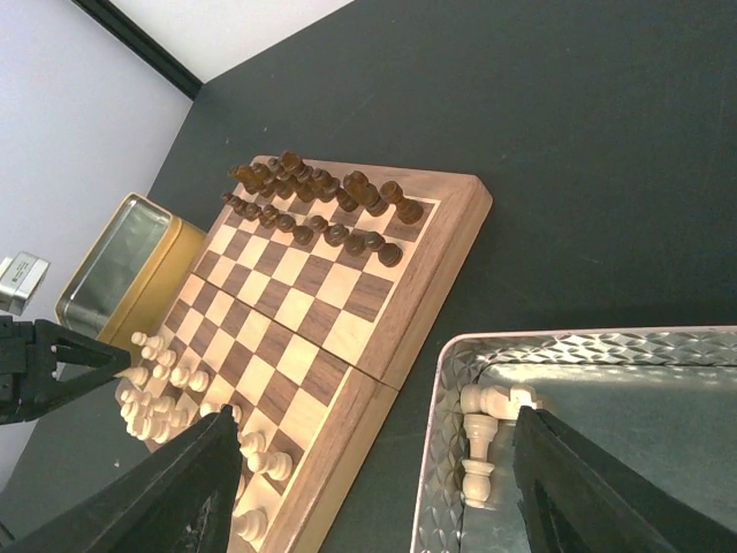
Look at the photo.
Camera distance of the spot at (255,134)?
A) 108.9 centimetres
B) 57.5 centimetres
B) 57.5 centimetres
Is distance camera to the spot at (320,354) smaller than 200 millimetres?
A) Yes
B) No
B) No
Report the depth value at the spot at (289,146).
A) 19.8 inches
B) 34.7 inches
A) 19.8 inches
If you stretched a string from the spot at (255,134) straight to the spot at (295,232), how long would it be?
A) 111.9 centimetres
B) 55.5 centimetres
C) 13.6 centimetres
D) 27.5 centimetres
D) 27.5 centimetres
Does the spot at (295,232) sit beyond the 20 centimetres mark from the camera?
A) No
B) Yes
B) Yes
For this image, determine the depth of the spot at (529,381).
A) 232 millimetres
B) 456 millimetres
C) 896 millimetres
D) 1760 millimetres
A) 232 millimetres
